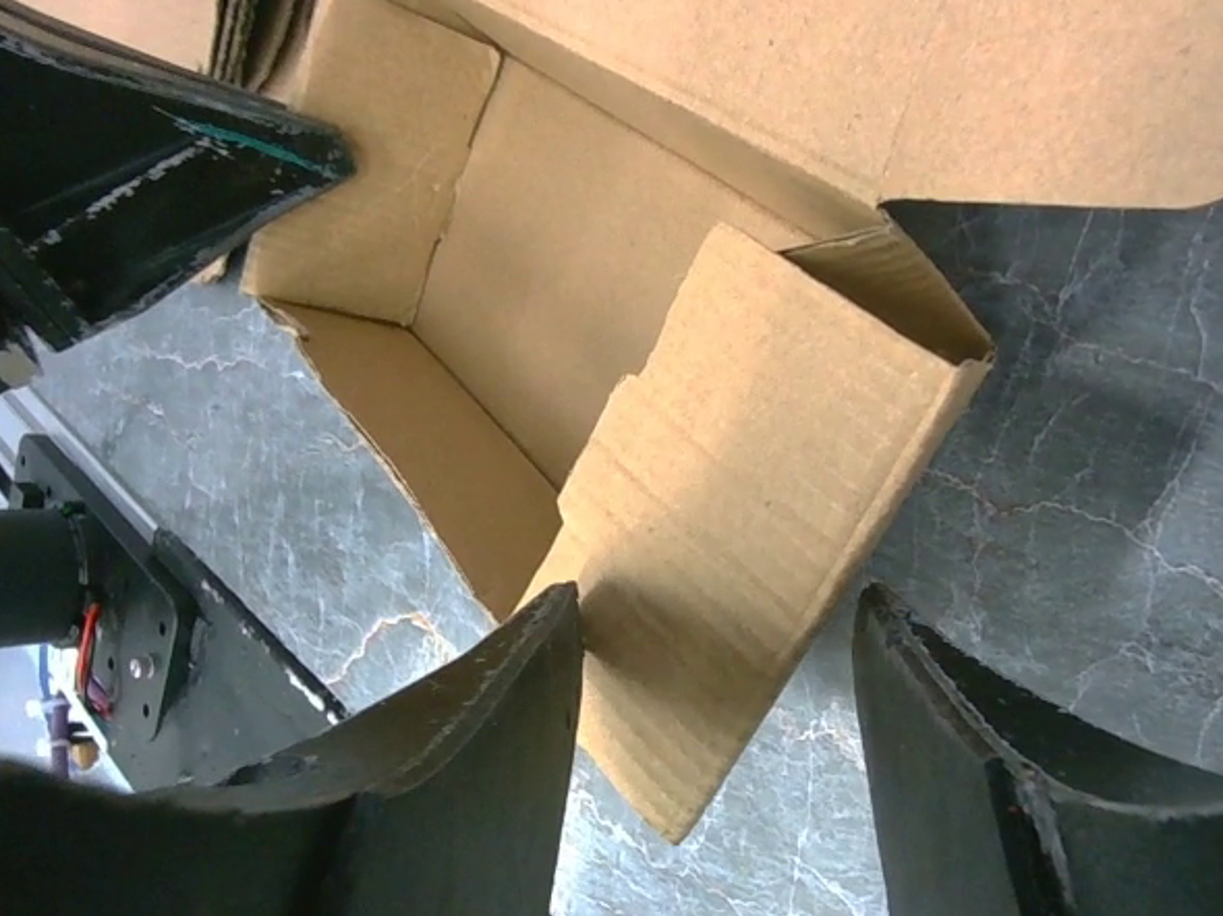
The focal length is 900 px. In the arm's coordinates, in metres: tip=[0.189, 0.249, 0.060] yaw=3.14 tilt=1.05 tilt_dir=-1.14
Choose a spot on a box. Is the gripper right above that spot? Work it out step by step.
Box: at (647, 295)
Going straight down, the gripper lands at: (715, 601)
Error right in the image ≈ -0.055 m
Error up in the image ≈ 0.069 m
Image right, in the arm's axes = (cos(yaw), sin(yaw)) = (cos(3.14), sin(3.14)) = (-1.000, 0.002)
Image up, in the arm's axes = (-sin(yaw), cos(yaw)) = (-0.002, -1.000)
Move = error right * image right + error up * image up = -0.055 * (-1.000, 0.002) + 0.069 * (-0.002, -1.000) = (0.055, -0.069) m
Goal = tip + move = (0.189, 0.249) + (0.055, -0.069) = (0.244, 0.180) m
Distance to move = sqrt(0.055^2 + (-0.069)^2) = 0.088 m
Lined up (within 0.02 m)? 0.088 >= 0.02, so no
